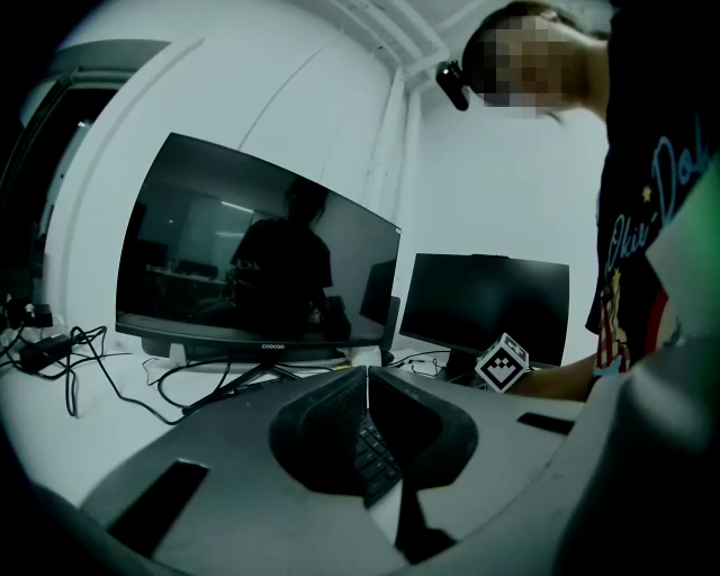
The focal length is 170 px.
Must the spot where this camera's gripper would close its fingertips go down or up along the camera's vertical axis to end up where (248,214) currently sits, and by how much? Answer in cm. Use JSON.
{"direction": "up", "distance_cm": 18.4}

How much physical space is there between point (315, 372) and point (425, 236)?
2.590ft

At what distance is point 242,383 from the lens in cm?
27.6

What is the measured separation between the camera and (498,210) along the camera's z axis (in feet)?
2.084

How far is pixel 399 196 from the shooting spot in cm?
81.8

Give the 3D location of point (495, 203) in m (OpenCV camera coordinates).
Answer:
(0.639, -0.403, 0.646)

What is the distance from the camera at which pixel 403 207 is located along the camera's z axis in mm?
793

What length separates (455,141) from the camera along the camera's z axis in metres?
0.803

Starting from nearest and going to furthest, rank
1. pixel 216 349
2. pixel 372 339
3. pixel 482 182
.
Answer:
pixel 216 349 < pixel 372 339 < pixel 482 182

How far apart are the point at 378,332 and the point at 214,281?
1.353ft

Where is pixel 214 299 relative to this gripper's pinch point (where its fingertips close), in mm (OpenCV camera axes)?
(-264, -31, 128)

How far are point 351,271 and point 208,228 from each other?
305 mm

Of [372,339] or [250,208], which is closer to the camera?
[250,208]

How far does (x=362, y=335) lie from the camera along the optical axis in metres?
0.447

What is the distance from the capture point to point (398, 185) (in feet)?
2.726

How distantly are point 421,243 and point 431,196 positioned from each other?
0.294 metres

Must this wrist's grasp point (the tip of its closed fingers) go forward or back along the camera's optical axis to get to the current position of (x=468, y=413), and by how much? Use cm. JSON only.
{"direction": "back", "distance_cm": 6.7}

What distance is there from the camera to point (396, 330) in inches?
34.45

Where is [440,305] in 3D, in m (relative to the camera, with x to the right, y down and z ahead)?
(0.268, 0.065, 0.553)

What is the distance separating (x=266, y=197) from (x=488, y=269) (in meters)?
0.638

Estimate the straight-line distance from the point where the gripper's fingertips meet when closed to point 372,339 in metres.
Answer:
0.373

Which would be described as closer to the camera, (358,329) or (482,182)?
(358,329)

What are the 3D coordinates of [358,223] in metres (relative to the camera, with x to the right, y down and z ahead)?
(-0.011, -0.158, 0.407)

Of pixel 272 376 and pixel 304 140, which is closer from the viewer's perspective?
pixel 272 376

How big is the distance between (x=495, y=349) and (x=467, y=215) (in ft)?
2.408

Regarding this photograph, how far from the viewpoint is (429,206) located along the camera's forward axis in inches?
33.43

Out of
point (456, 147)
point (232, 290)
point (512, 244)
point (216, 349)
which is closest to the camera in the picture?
point (232, 290)
